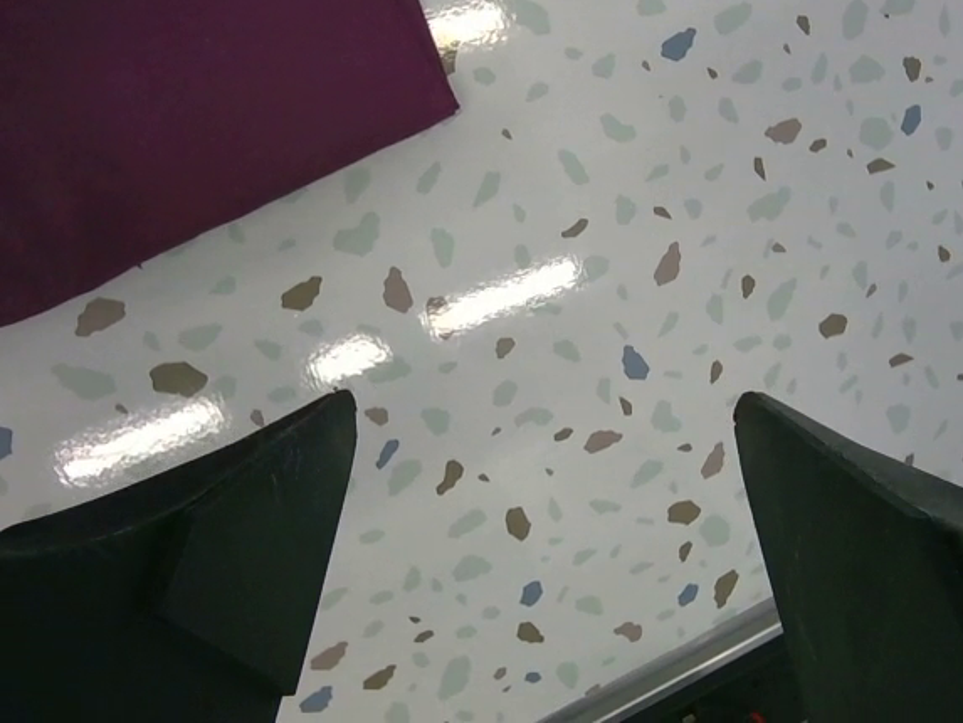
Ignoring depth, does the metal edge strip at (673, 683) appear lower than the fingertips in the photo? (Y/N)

Y

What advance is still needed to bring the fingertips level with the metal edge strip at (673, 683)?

10 mm

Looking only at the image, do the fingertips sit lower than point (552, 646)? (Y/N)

N

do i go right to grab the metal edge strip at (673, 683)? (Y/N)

Y

